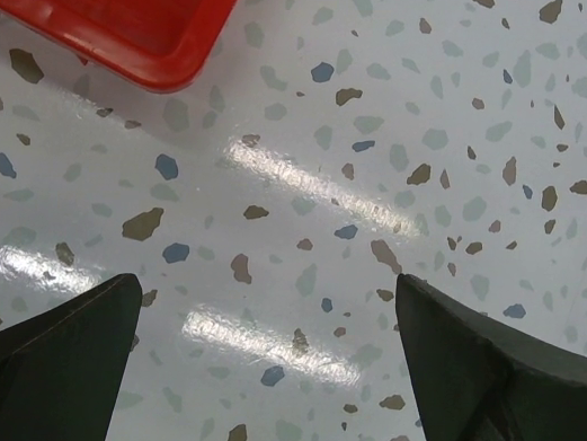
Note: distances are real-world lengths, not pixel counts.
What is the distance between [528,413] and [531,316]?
300 mm

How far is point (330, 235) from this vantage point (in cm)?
28.6

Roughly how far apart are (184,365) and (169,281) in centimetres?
5.3

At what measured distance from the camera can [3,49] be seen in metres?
0.232

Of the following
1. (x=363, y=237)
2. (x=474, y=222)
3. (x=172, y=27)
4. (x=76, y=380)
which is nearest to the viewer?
(x=76, y=380)

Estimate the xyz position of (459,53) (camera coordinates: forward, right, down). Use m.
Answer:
(0.303, 0.115, -0.116)

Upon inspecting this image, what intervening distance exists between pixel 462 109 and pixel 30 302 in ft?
0.981

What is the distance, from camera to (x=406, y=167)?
297mm

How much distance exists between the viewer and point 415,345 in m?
0.127

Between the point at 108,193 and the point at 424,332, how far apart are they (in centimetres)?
19.8

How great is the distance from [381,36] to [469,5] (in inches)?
2.86

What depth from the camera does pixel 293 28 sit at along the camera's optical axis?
27.2 cm

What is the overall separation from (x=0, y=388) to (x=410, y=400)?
28.4 centimetres

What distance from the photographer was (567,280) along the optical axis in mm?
337

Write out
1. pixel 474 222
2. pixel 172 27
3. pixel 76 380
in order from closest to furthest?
pixel 76 380, pixel 172 27, pixel 474 222

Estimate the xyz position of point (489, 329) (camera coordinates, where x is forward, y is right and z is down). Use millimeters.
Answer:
(95, 42, 24)

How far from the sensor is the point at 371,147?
0.951 ft

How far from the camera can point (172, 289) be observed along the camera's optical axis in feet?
0.861

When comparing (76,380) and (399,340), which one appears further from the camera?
(399,340)

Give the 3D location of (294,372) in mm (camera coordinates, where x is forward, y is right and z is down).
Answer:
(285, 1, 98)

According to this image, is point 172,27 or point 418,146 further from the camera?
point 418,146

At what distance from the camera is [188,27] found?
183mm

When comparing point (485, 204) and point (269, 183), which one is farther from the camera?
point (485, 204)
